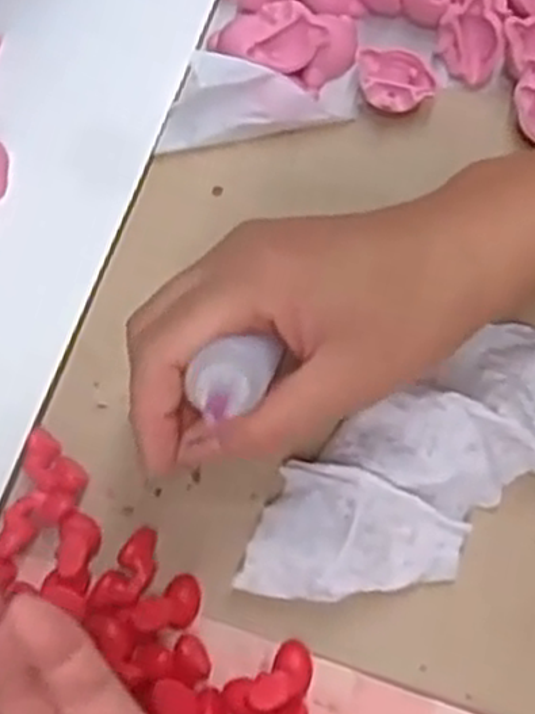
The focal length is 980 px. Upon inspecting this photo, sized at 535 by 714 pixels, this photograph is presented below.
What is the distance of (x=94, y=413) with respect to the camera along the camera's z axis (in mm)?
378

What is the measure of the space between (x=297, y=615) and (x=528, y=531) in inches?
3.43

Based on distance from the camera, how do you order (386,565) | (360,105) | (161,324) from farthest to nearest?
(360,105), (386,565), (161,324)

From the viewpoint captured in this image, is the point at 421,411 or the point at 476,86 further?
the point at 476,86

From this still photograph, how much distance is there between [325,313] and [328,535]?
84 millimetres

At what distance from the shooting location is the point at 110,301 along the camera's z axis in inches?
15.39

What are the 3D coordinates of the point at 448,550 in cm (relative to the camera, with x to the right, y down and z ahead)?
(6.2, 6.6, 34.7)

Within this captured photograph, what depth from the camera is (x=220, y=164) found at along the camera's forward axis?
1.320ft

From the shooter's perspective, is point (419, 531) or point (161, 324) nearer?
point (161, 324)

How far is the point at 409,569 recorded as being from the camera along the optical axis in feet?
1.134

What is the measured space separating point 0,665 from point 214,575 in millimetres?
106

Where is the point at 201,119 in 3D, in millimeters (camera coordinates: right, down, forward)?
(-28, -99, 398)

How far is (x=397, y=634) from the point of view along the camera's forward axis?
0.350m

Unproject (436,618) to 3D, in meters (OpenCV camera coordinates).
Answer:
(0.058, 0.089, 0.351)

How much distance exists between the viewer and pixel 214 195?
0.401 m

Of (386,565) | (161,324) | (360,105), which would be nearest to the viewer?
(161,324)

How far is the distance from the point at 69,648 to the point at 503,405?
167 millimetres

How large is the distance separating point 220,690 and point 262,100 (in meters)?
0.222

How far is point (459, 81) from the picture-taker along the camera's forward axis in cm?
40.6

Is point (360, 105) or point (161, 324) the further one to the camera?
point (360, 105)

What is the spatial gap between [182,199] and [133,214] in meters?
0.021

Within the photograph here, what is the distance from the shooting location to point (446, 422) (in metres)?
0.342

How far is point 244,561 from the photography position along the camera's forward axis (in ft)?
1.133
